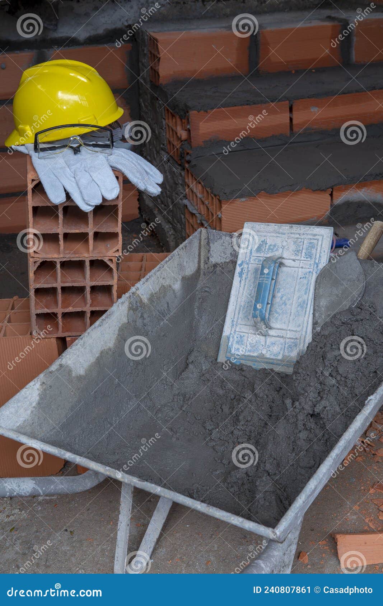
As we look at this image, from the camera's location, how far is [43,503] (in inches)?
138

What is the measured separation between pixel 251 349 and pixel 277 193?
1.61 meters

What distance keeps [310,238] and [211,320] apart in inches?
31.0

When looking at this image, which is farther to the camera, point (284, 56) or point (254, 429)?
point (284, 56)

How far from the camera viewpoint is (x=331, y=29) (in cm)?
557

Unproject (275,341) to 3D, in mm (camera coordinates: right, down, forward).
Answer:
(500, 231, 3572)

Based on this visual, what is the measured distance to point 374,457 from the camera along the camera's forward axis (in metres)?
3.67

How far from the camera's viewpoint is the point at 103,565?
3098 millimetres

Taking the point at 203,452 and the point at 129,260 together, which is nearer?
the point at 203,452

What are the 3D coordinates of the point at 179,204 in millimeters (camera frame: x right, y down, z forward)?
(-114, -918, 5621)

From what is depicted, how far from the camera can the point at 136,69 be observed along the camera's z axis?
20.0ft

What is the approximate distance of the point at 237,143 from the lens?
5.11m

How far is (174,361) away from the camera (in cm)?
354

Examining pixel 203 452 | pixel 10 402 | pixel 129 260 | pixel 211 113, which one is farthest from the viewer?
pixel 211 113

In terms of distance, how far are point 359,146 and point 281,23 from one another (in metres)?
1.46

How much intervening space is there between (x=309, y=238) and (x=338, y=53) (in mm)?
2899

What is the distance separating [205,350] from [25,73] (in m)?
1.90

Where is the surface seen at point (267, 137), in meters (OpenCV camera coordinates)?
(0.65, -1.42, 5.18)

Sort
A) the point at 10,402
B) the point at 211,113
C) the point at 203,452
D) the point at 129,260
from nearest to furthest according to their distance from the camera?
the point at 10,402
the point at 203,452
the point at 129,260
the point at 211,113

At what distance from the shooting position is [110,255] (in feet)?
11.1

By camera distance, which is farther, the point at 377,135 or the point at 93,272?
the point at 377,135

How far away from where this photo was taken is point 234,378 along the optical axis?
3506 millimetres

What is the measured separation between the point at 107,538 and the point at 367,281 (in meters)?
2.06
